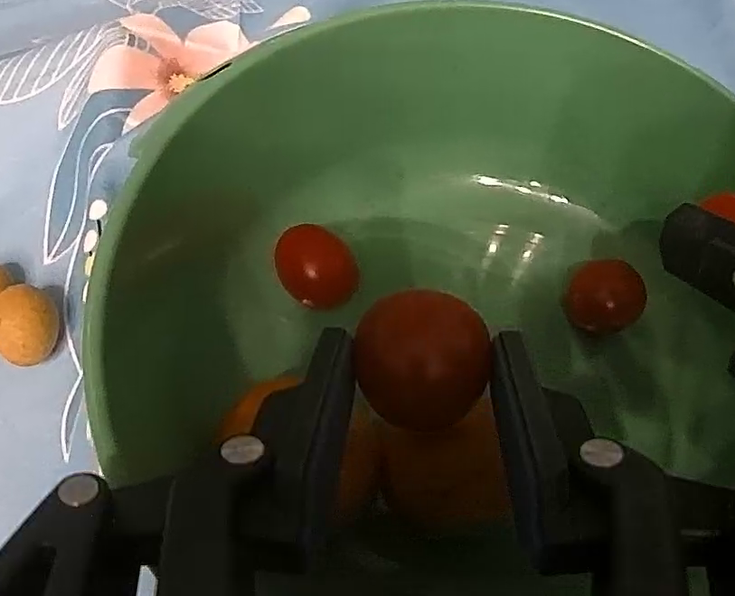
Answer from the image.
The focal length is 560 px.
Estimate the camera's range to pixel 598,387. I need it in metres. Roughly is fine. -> 0.18 m
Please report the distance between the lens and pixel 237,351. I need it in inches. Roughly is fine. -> 7 in
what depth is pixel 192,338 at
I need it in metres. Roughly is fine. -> 0.14 m
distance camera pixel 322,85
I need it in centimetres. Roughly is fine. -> 16 cm
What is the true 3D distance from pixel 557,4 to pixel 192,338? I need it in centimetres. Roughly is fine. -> 30 cm
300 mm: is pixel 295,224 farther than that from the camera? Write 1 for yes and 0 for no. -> 0
